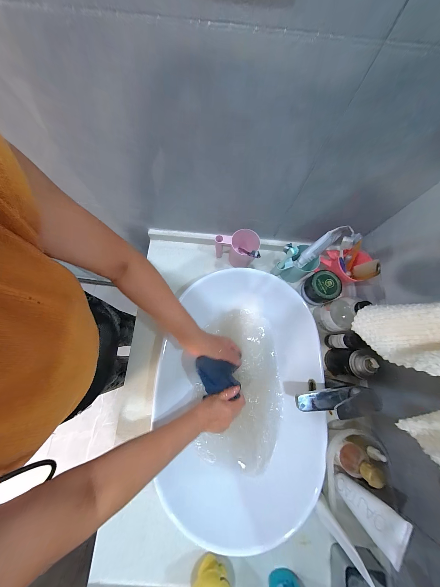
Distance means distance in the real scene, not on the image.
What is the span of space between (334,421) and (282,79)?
669 millimetres

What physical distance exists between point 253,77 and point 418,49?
17.4 centimetres

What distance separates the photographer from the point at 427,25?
193 mm

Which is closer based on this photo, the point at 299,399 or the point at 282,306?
the point at 299,399

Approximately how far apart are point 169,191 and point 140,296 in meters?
0.253

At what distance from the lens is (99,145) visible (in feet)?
1.119

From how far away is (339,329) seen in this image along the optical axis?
0.476 meters

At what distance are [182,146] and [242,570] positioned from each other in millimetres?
857

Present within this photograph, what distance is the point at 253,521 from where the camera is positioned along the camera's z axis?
40.4 cm

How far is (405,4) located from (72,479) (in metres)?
0.638

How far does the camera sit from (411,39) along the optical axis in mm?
203

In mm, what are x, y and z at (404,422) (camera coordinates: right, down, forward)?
(208, 145, 221)

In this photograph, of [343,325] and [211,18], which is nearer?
[211,18]

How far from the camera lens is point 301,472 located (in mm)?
446

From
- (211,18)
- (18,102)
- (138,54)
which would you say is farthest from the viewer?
(18,102)

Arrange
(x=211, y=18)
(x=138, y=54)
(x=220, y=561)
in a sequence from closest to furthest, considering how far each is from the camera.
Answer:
(x=211, y=18) → (x=138, y=54) → (x=220, y=561)

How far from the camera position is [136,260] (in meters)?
0.343

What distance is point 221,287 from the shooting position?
52.8 centimetres

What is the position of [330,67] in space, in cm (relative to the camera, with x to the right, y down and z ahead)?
(13.1, -26.6, 23.0)

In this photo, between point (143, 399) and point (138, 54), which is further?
point (143, 399)

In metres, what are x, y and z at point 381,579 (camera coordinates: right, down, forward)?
(0.306, 0.542, 0.371)

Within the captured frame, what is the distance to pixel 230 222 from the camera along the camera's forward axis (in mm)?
519

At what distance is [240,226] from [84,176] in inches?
14.38
